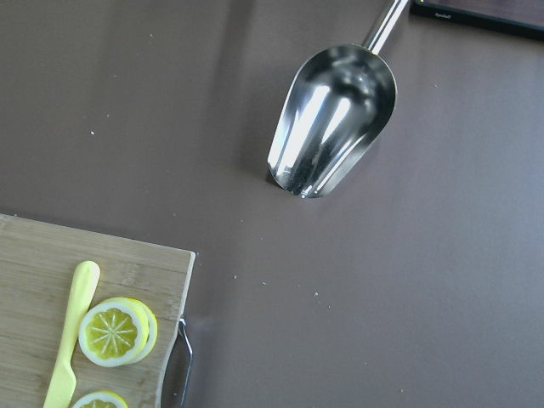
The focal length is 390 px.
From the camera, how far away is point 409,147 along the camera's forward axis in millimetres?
398

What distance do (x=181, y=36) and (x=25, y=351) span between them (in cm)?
34.1

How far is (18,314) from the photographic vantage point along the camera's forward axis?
36.2cm

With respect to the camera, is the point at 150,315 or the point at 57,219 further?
the point at 57,219

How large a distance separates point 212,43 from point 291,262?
0.240 meters

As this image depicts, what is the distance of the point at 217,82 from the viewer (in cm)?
40.6

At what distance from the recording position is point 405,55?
40.9cm

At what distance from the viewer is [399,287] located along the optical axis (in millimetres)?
383

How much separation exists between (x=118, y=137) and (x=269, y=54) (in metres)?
0.177

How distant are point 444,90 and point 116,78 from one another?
1.111 feet

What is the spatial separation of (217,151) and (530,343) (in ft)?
1.179

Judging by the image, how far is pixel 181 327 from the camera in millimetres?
368

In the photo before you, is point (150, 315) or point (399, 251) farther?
point (399, 251)

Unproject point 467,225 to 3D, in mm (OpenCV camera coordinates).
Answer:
(193, 23, 390)

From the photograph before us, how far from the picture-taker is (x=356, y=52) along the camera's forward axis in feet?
1.198

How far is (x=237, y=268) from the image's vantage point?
38.4cm

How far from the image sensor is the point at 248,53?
0.410m

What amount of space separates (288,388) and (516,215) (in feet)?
0.923

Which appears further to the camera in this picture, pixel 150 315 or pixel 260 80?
pixel 260 80

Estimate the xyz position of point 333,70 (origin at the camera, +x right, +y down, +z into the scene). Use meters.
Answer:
(0.058, -0.126, 0.374)

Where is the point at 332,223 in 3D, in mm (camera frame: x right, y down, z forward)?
(59, 21, 390)
